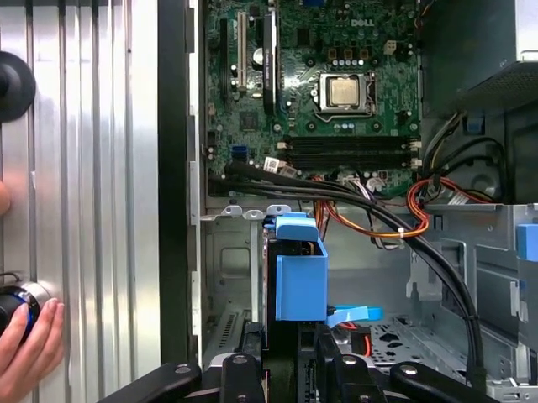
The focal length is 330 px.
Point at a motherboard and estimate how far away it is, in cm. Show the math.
Position in the image: (313, 79)
Opposite edges: (208, 97), (418, 97)
Size in pixels = 418 - 208 = 210 px
Actual size ≈ 24.4 cm
Depth = focal length · actual size / size in pixels = 330 · 24.4 / 210 = 38.3 cm
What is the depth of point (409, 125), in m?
0.38
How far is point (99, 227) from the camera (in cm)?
39.8
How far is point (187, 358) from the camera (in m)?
0.22
